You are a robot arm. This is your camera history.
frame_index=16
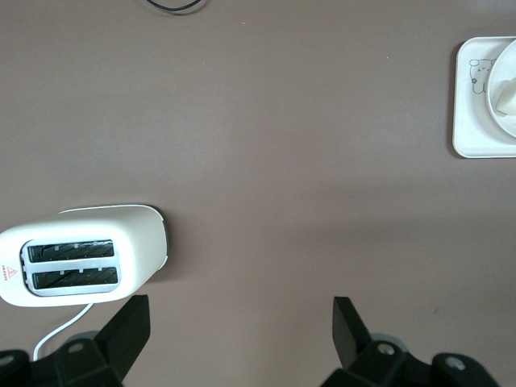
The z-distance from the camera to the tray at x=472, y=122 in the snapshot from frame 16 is 59.0 centimeters.
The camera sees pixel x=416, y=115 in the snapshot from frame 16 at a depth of 59.5 centimeters.
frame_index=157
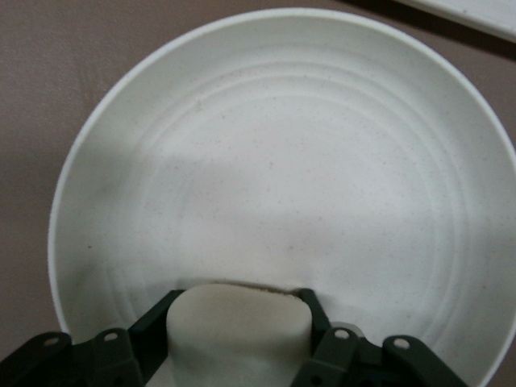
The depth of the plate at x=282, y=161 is 14.2 centimeters.
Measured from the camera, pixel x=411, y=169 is 14.5 centimeters away.
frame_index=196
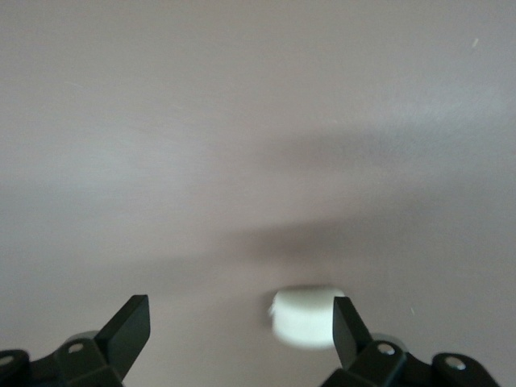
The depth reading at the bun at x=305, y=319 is 26.7 centimeters.
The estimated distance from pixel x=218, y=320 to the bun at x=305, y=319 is 8.0 centimeters.
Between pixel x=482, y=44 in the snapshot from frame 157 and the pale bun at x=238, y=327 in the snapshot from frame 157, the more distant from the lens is pixel x=482, y=44 in the snapshot from frame 157.
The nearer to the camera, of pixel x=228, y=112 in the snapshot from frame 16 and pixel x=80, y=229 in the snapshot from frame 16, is pixel x=80, y=229 in the snapshot from frame 16.
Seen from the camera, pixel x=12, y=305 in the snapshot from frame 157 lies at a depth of 14.5 centimeters.
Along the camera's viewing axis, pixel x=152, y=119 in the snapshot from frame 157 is 13.3 centimeters out.
